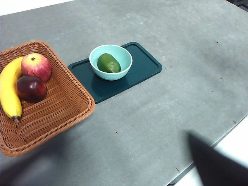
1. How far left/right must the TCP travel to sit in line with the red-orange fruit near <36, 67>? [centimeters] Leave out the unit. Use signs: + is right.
-22.1
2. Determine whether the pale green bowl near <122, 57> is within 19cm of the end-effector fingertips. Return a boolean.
false
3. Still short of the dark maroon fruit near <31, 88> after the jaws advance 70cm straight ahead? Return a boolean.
false
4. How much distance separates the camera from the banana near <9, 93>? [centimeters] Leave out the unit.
40.4
